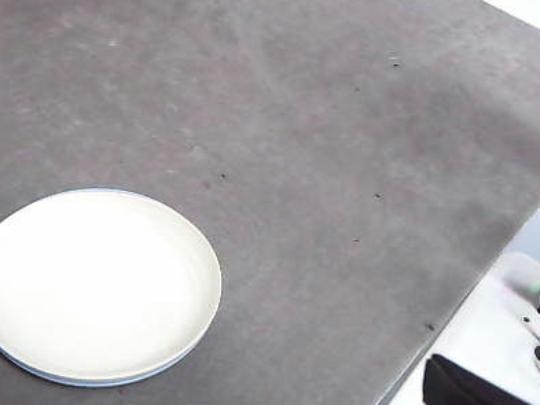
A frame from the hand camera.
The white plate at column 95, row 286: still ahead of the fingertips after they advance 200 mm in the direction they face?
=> Yes
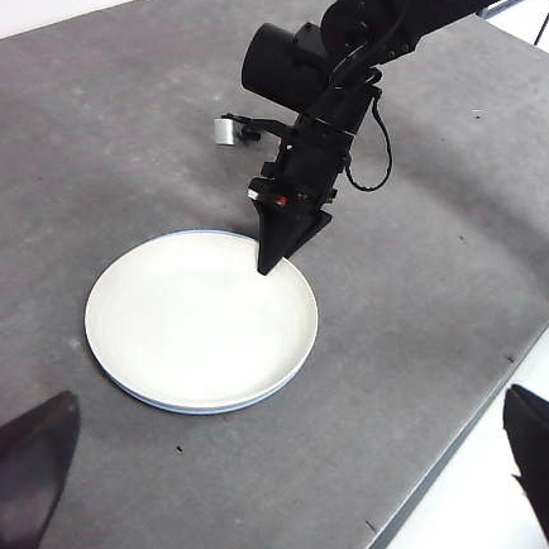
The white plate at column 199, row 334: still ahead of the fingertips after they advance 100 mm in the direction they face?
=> Yes
